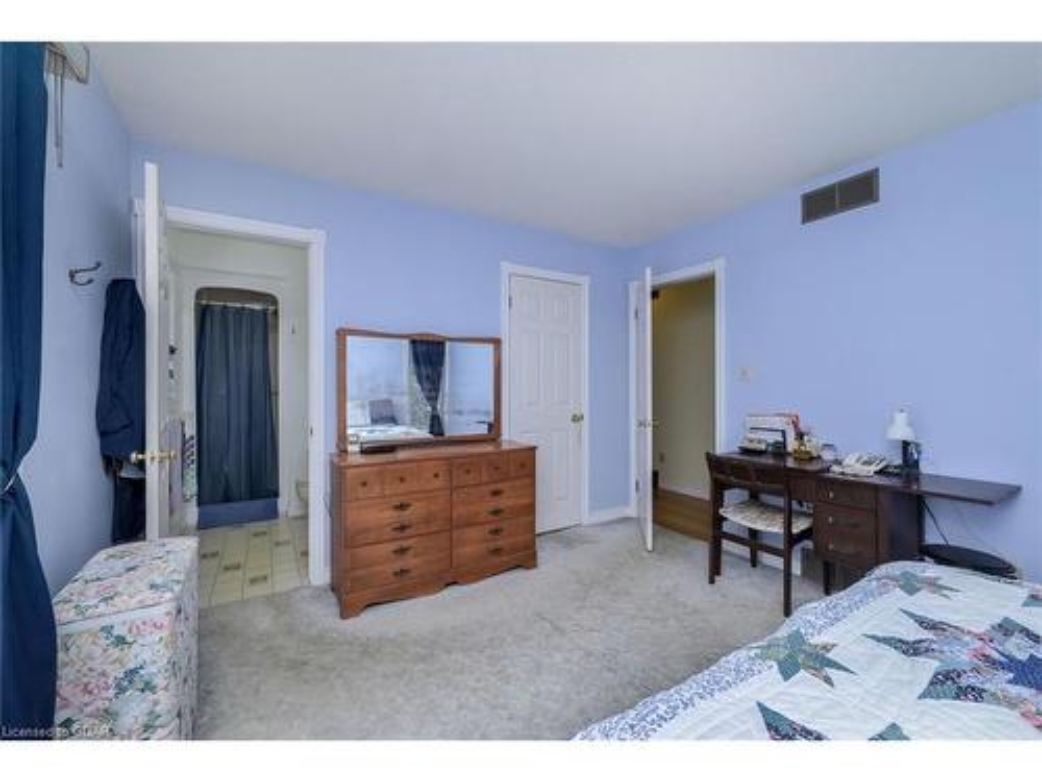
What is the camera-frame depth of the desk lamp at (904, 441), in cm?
229.3
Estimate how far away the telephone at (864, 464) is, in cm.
234.1
